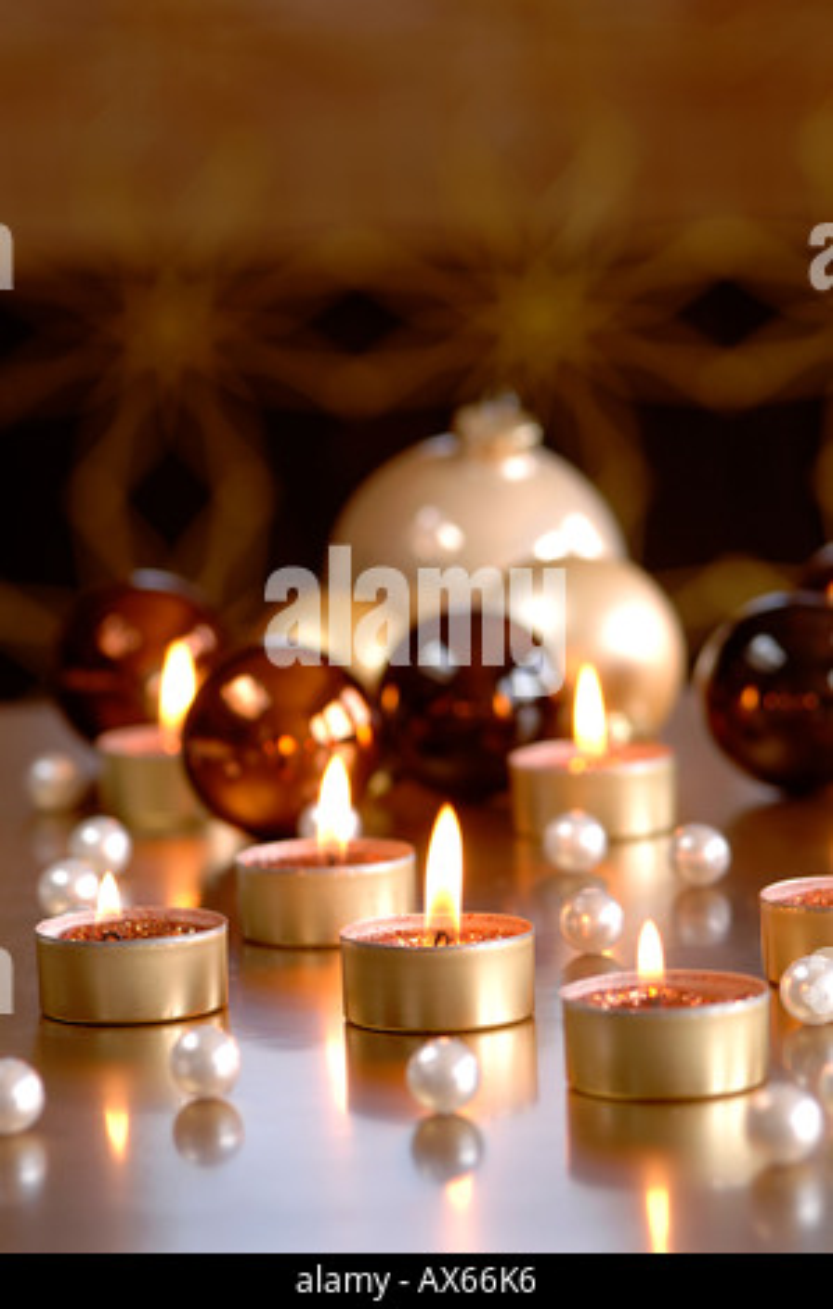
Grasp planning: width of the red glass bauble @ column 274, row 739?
40 mm
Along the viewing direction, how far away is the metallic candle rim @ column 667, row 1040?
596 mm
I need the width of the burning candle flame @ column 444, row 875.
6 mm
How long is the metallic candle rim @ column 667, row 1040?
35 mm
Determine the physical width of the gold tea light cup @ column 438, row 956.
37 mm
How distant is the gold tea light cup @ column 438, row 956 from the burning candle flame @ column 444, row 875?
26 mm
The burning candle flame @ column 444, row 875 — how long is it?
25 mm
